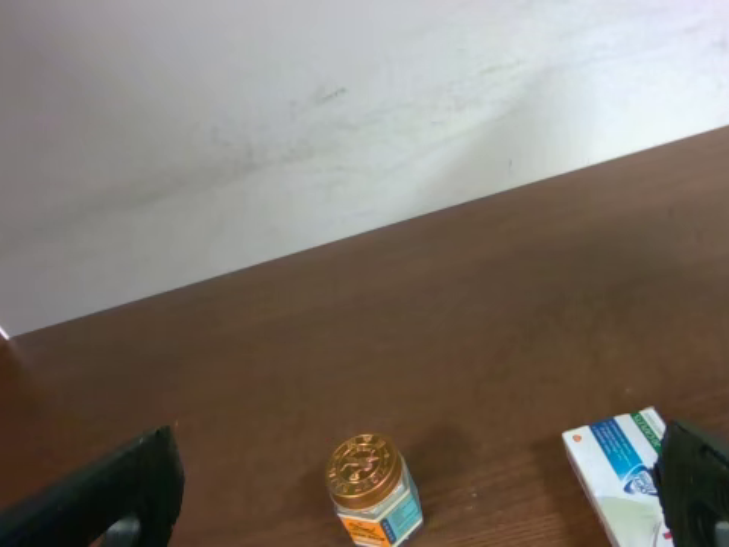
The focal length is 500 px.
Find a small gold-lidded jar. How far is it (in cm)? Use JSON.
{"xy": [372, 493], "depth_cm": 23.5}
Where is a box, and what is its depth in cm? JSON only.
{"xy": [612, 447], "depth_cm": 24.5}
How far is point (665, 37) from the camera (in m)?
0.56
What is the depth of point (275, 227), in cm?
61.8
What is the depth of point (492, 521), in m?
0.26
